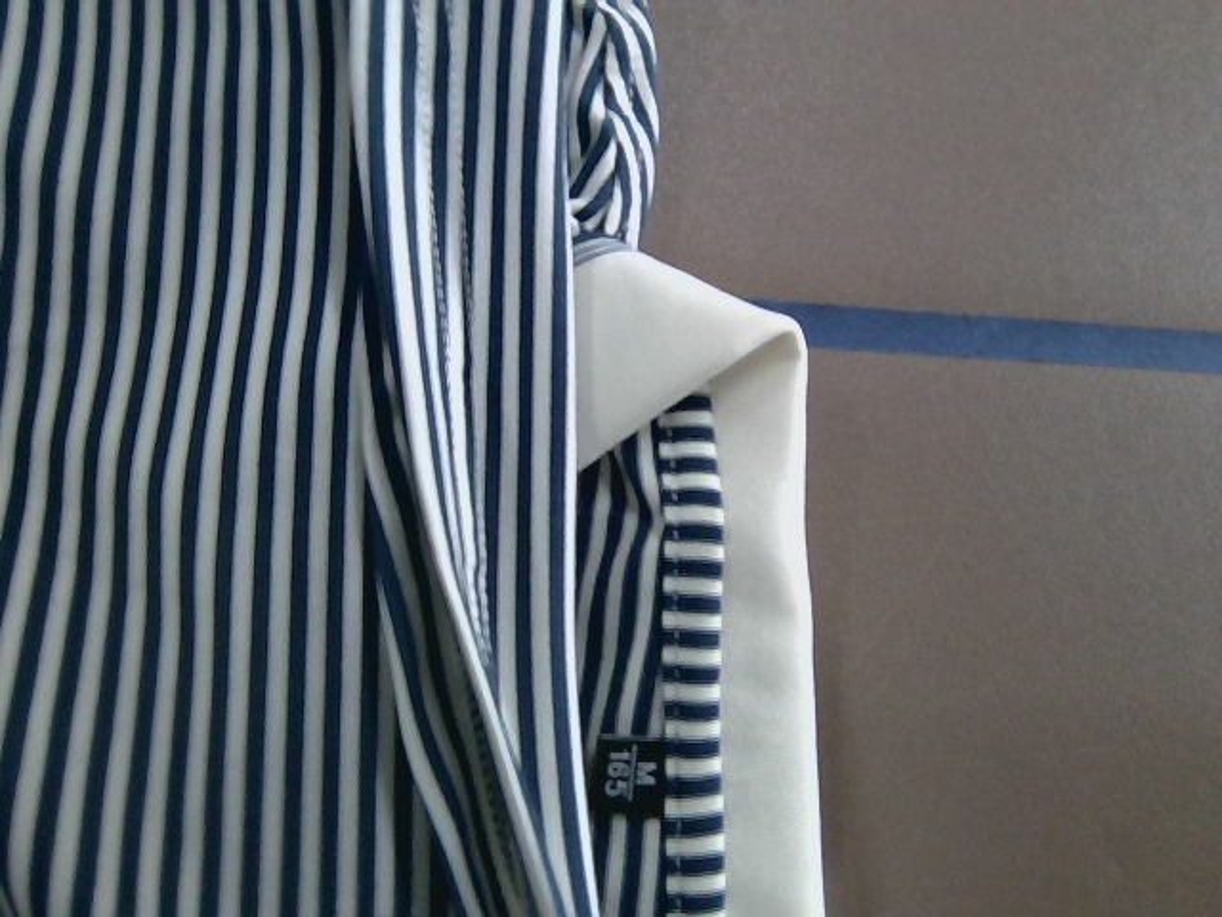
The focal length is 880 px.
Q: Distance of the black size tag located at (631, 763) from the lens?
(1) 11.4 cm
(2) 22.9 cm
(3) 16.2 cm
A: 3
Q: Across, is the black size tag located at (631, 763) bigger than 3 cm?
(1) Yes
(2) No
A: 2
